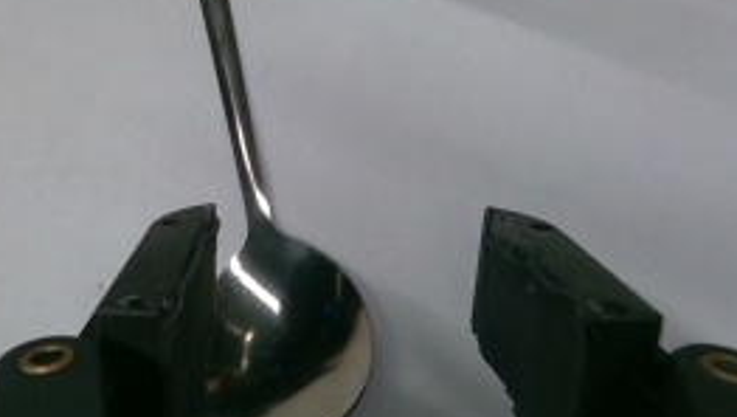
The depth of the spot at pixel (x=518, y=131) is 14 centimetres.
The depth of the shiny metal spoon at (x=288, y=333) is 10 centimetres.
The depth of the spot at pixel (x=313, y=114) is 15 centimetres.
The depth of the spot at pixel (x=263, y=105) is 15 centimetres.
